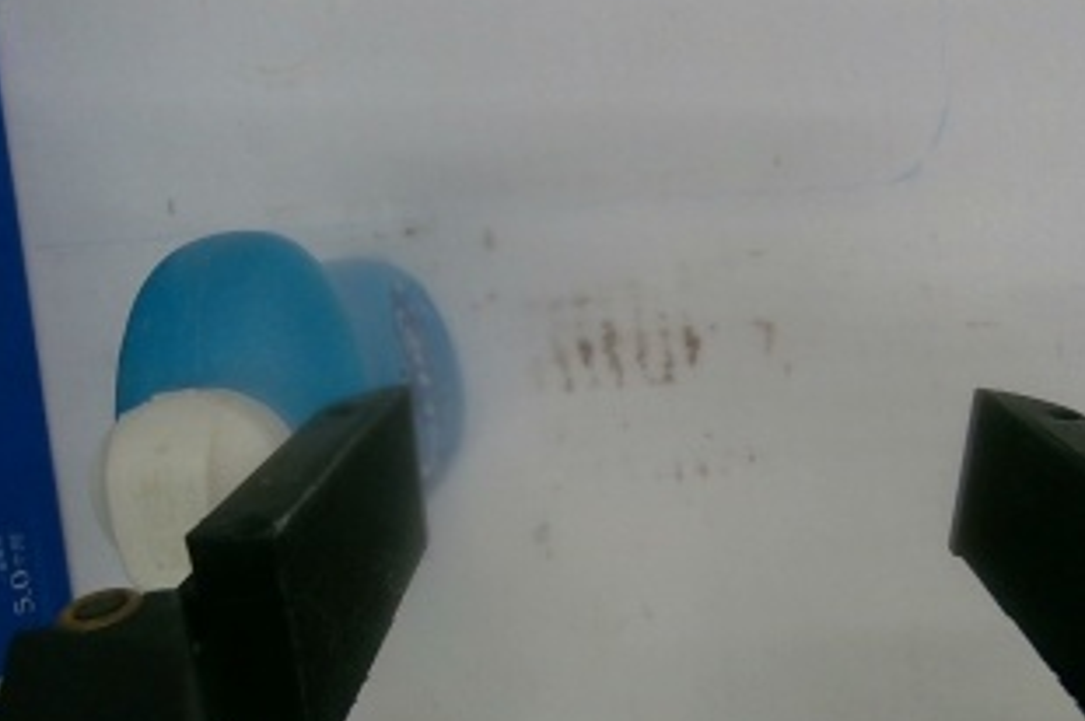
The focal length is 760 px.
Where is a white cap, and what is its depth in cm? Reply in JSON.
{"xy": [190, 442], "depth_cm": 12.8}
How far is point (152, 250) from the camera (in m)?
0.30
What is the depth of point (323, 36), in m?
0.30
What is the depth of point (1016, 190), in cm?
33.0
